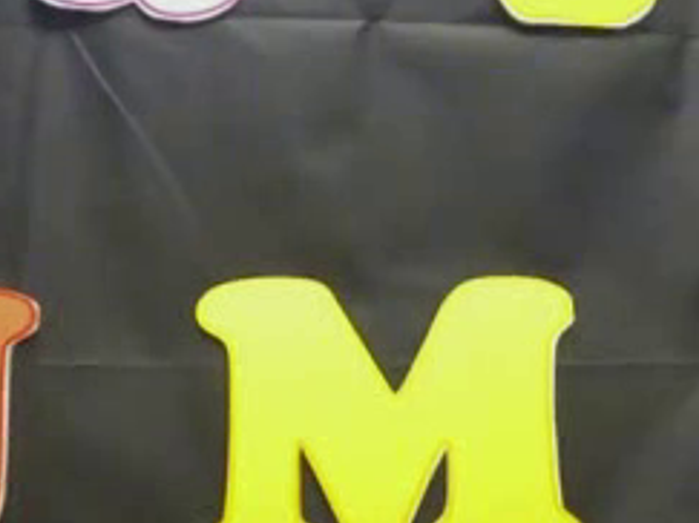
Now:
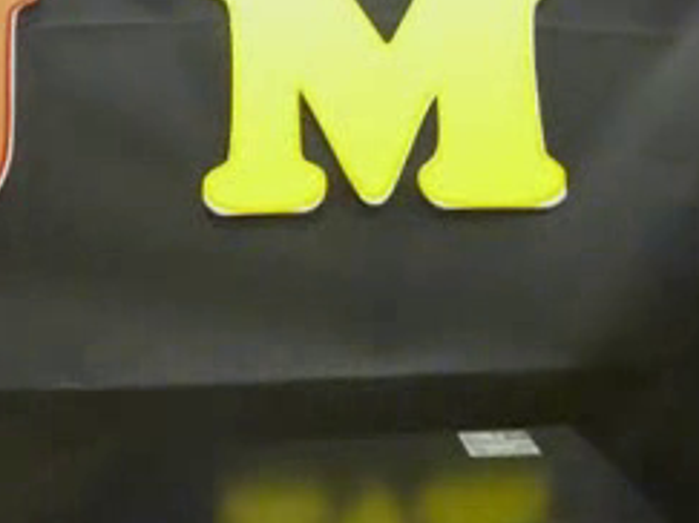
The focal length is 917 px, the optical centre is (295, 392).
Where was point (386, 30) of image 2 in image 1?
[395, 375]
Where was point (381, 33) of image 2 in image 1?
[389, 379]
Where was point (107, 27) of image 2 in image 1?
[104, 367]
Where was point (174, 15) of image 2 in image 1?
[171, 357]
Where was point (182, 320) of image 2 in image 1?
out of view
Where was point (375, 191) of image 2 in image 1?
out of view
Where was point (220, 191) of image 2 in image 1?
out of view
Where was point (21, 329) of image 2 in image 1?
out of view
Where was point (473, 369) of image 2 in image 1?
out of view
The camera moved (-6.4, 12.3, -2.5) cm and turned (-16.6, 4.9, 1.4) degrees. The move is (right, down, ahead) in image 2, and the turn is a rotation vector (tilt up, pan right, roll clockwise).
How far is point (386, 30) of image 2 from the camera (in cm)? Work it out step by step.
Match in image 1: (395, 375)
Lens distortion: too large to triangulate
Depth ≈ 76.7 cm
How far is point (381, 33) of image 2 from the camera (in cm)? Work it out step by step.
Match in image 1: (389, 379)
Lens distortion: too large to triangulate
Depth ≈ 76.6 cm
